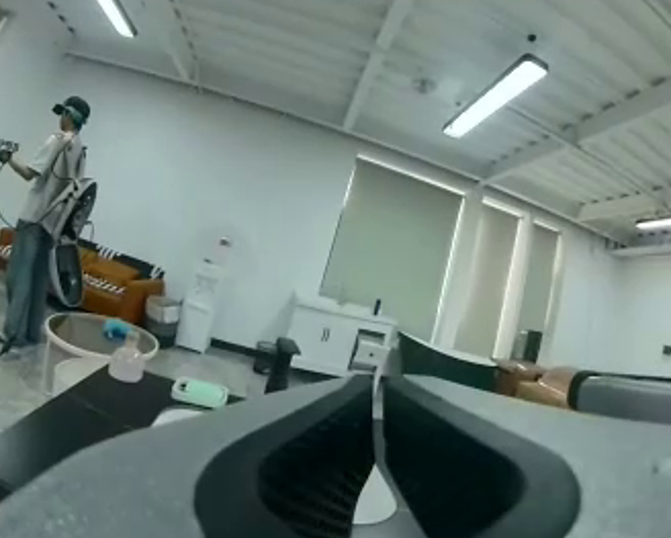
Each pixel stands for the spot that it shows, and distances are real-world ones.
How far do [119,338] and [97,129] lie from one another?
10.105 feet

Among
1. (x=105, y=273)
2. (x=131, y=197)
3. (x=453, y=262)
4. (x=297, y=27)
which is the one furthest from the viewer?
(x=453, y=262)

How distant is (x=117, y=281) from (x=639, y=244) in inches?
298.06

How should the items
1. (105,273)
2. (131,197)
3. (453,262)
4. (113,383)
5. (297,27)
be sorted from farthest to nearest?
1. (453,262)
2. (131,197)
3. (105,273)
4. (297,27)
5. (113,383)

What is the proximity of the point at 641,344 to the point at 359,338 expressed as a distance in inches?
196.89

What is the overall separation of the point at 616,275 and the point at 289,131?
6.159 m

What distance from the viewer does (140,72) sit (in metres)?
3.198

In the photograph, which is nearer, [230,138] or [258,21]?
[258,21]

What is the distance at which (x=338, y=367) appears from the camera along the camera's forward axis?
310.0 centimetres

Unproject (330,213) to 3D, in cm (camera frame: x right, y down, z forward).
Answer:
(-6.7, -65.0, 360.2)

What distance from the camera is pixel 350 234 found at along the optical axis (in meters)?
3.678

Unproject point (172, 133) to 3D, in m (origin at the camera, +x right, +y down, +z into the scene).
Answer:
(-1.981, -1.547, 3.311)

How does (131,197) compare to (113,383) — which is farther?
(131,197)

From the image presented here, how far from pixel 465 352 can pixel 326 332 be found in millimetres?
2165

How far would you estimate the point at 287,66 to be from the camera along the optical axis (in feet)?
8.953

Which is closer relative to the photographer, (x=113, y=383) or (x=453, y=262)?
(x=113, y=383)

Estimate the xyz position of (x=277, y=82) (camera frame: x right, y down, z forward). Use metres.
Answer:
(-0.704, -2.057, 3.081)

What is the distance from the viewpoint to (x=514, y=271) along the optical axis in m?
4.083

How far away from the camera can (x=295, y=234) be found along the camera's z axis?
3.542 meters

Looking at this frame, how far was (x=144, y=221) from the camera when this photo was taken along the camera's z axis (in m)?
3.314

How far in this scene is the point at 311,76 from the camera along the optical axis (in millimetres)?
2808

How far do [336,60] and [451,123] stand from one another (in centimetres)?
120.3

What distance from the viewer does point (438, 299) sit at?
3929 mm
